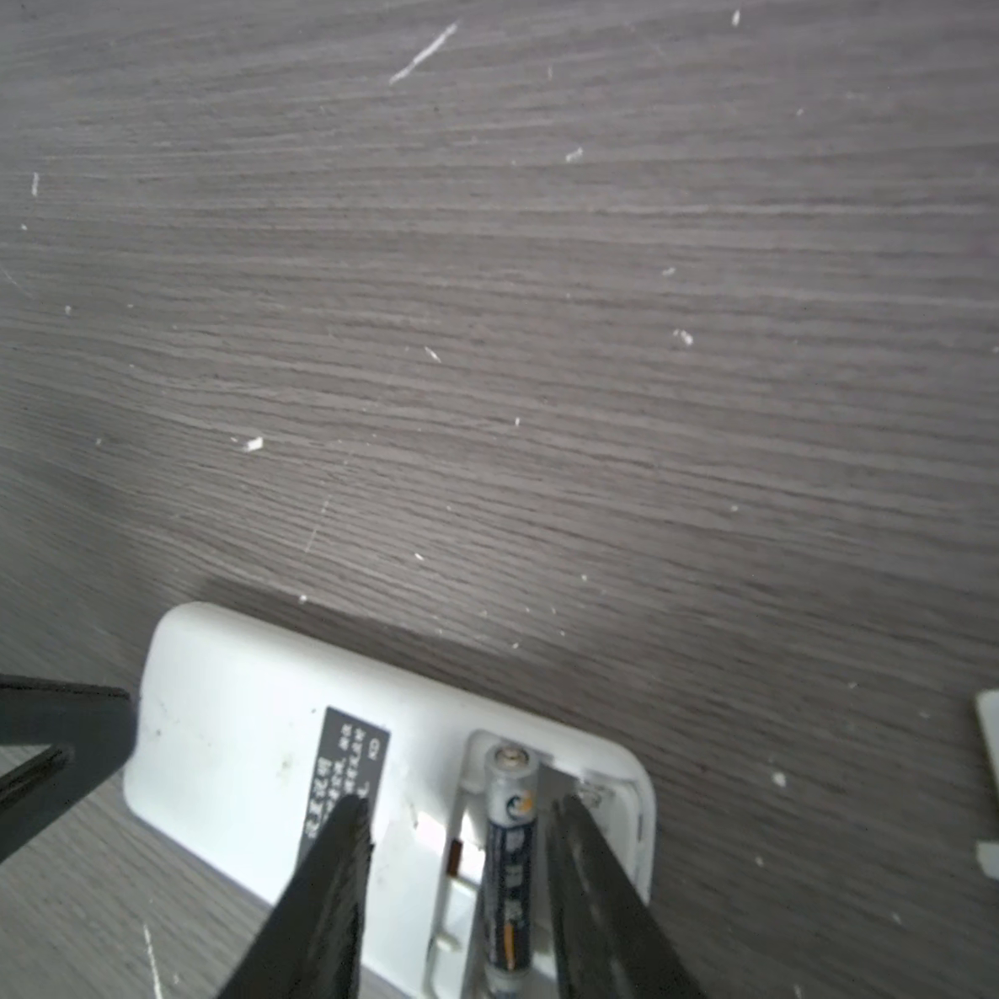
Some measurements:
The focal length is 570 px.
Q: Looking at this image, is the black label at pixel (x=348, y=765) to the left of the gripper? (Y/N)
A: Y
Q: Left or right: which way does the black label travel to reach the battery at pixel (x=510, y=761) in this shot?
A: right
